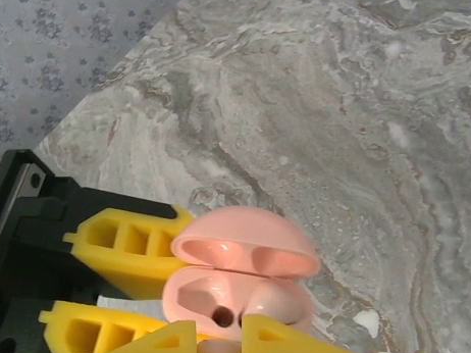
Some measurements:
The correct sideways move for the gripper to line up with the earbud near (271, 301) is to the right.
Sliding the earbud over to the pink lid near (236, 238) would move it in the image in this vertical direction: up.
